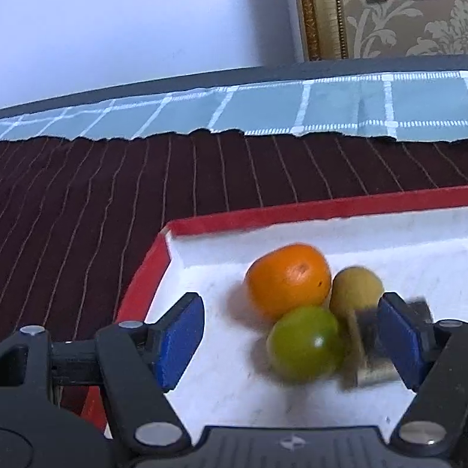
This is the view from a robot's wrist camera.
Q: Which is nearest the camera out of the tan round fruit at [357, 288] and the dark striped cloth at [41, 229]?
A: the tan round fruit
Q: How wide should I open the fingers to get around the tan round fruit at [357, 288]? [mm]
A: 24 millimetres
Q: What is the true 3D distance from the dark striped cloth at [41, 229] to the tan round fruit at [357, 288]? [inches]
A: 10.7 inches
